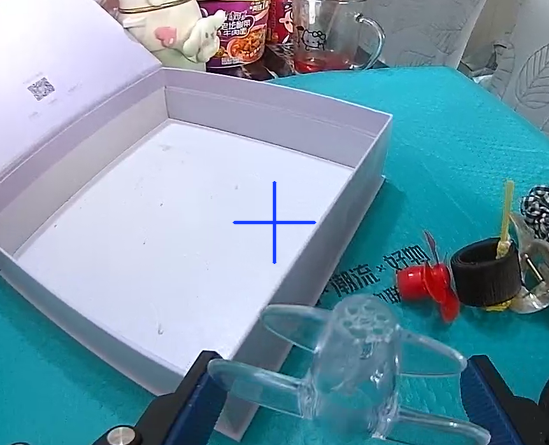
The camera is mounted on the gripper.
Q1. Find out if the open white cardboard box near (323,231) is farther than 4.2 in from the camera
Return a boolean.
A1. True

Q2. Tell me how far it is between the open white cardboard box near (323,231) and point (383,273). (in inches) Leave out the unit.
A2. 2.6

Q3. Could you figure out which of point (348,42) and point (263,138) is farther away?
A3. point (348,42)

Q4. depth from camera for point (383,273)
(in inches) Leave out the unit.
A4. 9.1

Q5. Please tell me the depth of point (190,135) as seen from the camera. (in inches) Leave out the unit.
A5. 13.6

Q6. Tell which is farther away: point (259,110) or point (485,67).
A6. point (485,67)

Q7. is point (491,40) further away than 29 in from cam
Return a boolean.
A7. True

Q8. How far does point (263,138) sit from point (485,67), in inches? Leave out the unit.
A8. 74.5

